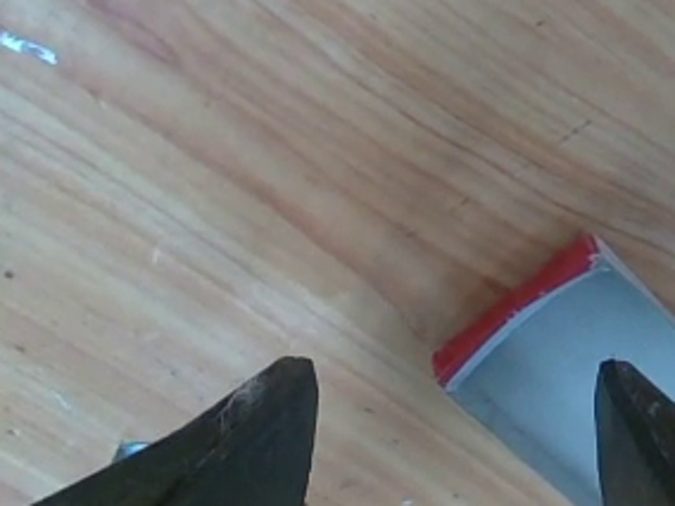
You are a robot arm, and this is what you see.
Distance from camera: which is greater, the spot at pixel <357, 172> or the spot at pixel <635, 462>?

The spot at pixel <357, 172>

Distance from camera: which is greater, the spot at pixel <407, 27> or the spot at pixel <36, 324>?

The spot at pixel <36, 324>

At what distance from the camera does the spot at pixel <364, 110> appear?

About 0.153m

